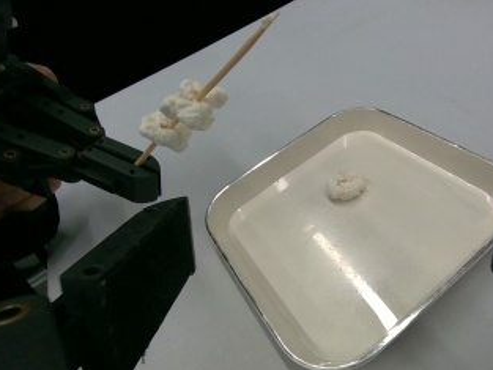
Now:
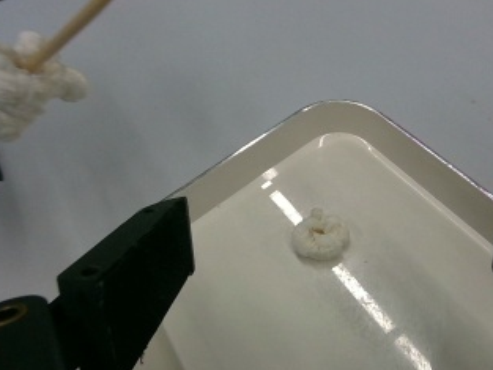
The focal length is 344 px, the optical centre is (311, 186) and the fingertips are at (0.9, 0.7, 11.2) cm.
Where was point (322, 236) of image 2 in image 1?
[345, 183]
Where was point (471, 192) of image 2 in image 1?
[459, 155]
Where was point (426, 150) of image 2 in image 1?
[422, 132]
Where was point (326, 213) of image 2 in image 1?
[348, 171]
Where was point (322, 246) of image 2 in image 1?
[345, 188]
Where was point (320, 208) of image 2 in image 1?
[344, 168]
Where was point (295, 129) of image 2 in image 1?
[327, 130]
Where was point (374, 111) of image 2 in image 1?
[382, 112]
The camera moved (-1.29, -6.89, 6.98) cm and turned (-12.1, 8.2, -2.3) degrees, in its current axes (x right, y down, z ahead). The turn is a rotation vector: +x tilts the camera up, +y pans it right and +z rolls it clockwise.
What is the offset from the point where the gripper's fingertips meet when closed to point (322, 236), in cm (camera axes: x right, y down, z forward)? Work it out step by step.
In image 1: (345, 183)
Lens distortion: small
With the camera's turn undone = (345, 183) rotated by (12.1, -8.2, 2.3) degrees = (297, 110)
Shift in y = 110 - 236 = -126 px
Pixels from centre = 110 - 186 = -76 px
Depth = (focal length * move down - pixels from centre * move ahead) / shift = (344 * (-6.89) - (-76) * 6.98) / (-126) = (-2370.16 - (-530.48)) / (-126) = -1839.68 / (-126) = 14.6 cm
Right of the camera = (x - centre x) * depth / focal length = (322 - 311) * 14.6 / 344 = 0.5 cm
Down from the camera = (y - centre y) * depth / focal length = (236 - 186) * 14.6 / 344 = 2.1 cm
From the fingertips = (right, down, depth) - fingertips = (0.5, 2.1, 14.6) - (0.9, 0.7, 11.2) = (-0.4, 1.4, 3.4) cm
Would the fingertips close on that exact spot? no
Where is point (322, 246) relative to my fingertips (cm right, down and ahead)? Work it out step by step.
In image 1: (345, 188)
Lens distortion: small
With the camera's turn undone = (345, 188) rotated by (12.1, -8.2, 2.3) degrees = (297, 115)
Shift in y = 115 - 246 = -131 px
Pixels from centre = 115 - 186 = -71 px
Depth = (focal length * move down - pixels from centre * move ahead) / shift = (344 * (-6.89) - (-71) * 6.98) / (-131) = (-2370.16 - (-495.58)) / (-131) = -1874.58 / (-131) = 14.3 cm
Right of the camera = (x - centre x) * depth / focal length = (322 - 311) * 14.3 / 344 = 0.5 cm
Down from the camera = (y - centre y) * depth / focal length = (246 - 186) * 14.3 / 344 = 2.5 cm
From the fingertips = (right, down, depth) - fingertips = (0.5, 2.5, 14.3) - (0.9, 0.7, 11.2) = (-0.4, 1.8, 3.1) cm
Would the fingertips close on that exact spot? no
